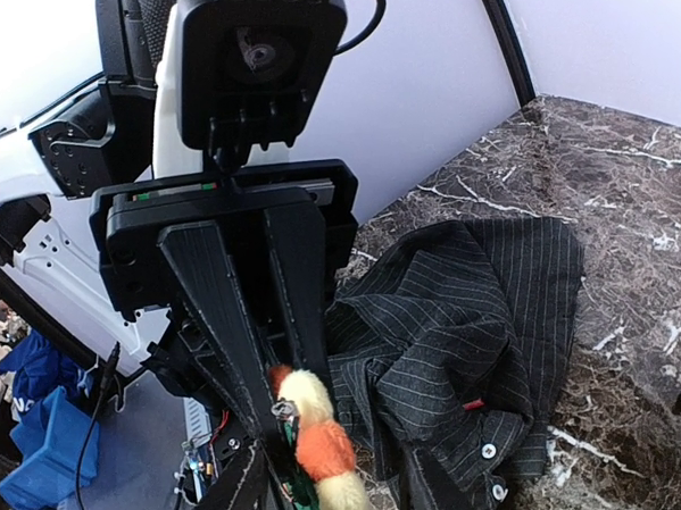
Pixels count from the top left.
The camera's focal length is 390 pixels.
**The surface at x=238, y=290 vs the surface at x=588, y=61: is the first one farther from the camera? Reply YES or NO.**
NO

**Tell me the distance from the viewpoint to the surface at x=650, y=244.**
34 centimeters

**Work out how far the surface at x=507, y=361 is from the camera's viewpoint.**
31 centimeters

**If you stretched a string from the surface at x=600, y=301 straight to the surface at x=507, y=361, how long would it be?**
13 centimeters

**Is the separation between the surface at x=415, y=474 and the camera under 6 centimeters? Reply YES or NO.**
NO

**Estimate the camera's range to the surface at x=600, y=301.**
34 centimeters

**How far into the scene is the surface at x=276, y=117, counting from the camera?**
9 centimeters

**I want to know how far the surface at x=415, y=474 is from the surface at x=588, y=61.**
72 centimeters

